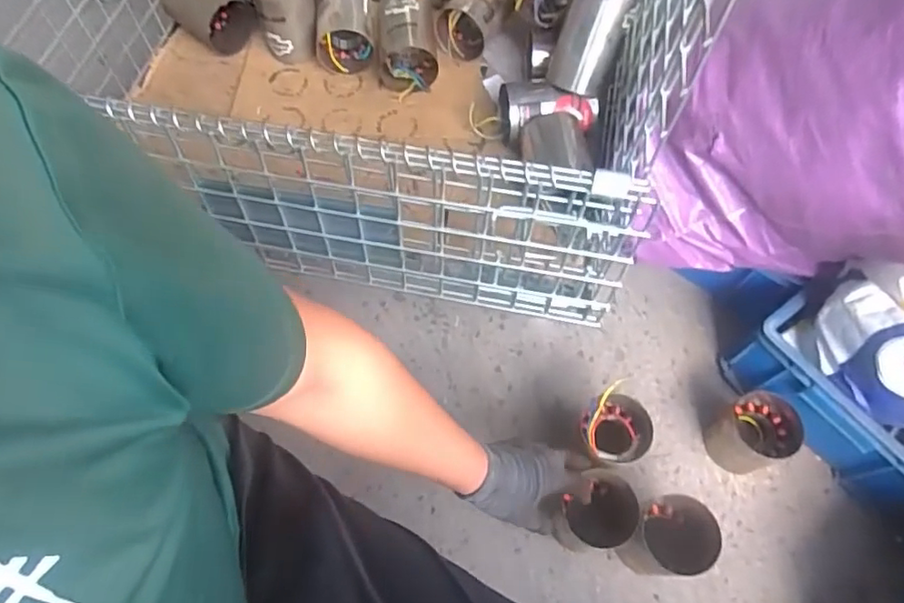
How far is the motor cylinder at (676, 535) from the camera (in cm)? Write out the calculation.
Edge pixels: (615, 550), (721, 550)
Real size ≈ 13.5 cm
Apparent size = 721 - 615 = 106 px
Focal length ≈ 590 px
Distance from the camera = focal length × real size / apparent size = 590 × 13.5 / 106 = 75.1 cm
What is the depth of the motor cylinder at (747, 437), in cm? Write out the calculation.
Edge pixels: (705, 450), (796, 413)
Real size ≈ 14.0 cm
Apparent size = √((796 - 705)² + (450 - 413)²) = 98 px
Distance from the camera = focal length × real size / apparent size = 590 × 14.0 / 98 = 84.3 cm
